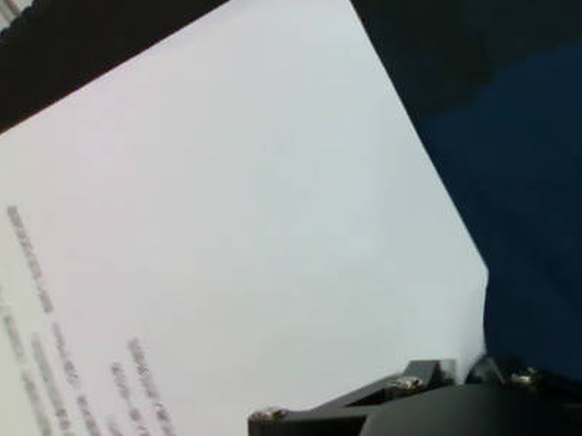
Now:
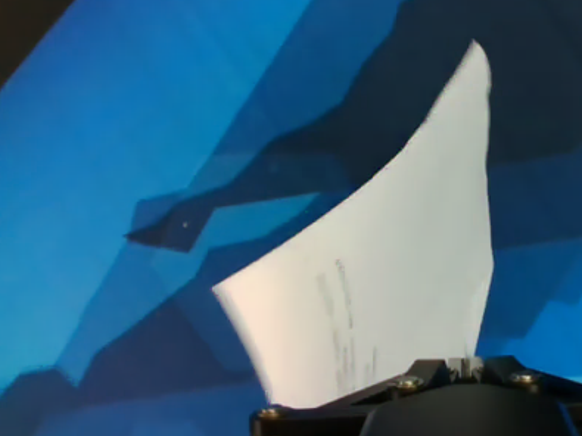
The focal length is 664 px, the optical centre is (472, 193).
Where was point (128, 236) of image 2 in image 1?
out of view
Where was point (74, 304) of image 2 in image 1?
out of view
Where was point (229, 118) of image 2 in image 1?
out of view
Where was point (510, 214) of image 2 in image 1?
out of view
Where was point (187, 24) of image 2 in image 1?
out of view
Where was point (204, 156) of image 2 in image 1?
out of view
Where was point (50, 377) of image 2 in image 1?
out of view
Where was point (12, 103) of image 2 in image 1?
out of view
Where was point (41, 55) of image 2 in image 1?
out of view
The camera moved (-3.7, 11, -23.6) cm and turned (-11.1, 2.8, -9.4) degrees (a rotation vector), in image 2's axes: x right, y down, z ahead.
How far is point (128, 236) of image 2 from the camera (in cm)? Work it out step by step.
In image 1: out of view, so can't triangulate
Depth by eye: about 55.9 cm
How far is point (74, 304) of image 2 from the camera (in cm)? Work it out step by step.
In image 1: out of view, so can't triangulate
Depth by eye: about 56.7 cm
